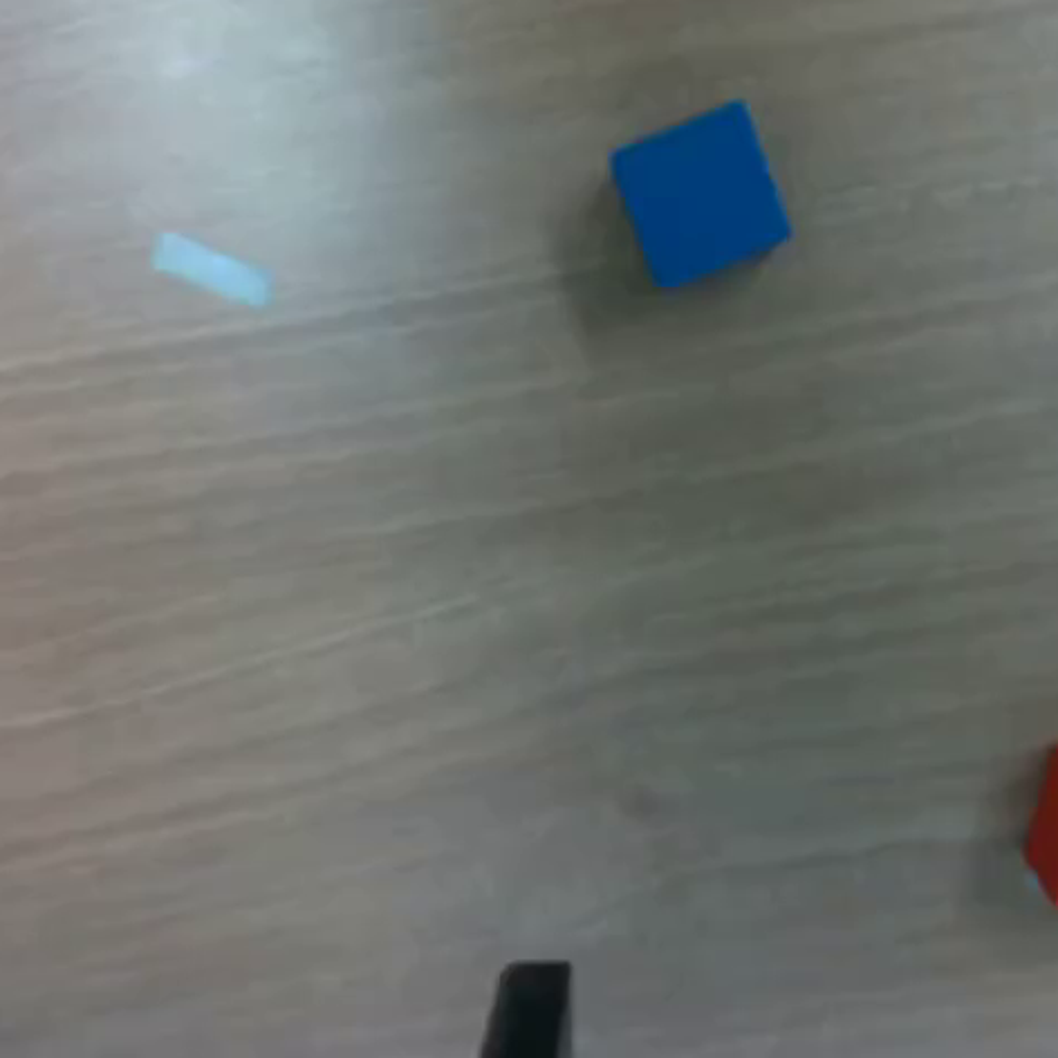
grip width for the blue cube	2.5 cm.
